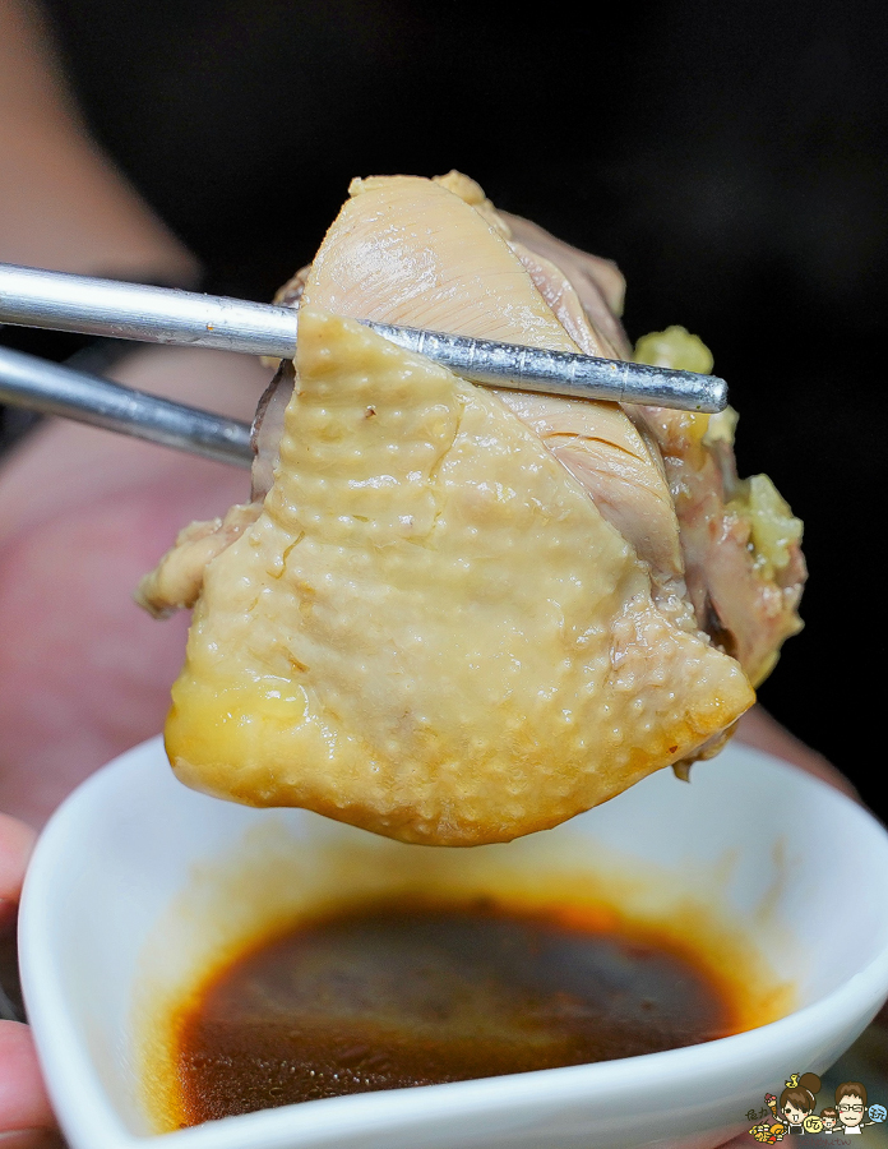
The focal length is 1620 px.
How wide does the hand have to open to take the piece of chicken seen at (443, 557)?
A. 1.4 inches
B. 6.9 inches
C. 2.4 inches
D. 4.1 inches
C
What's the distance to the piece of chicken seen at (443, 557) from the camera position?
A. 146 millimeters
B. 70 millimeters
A
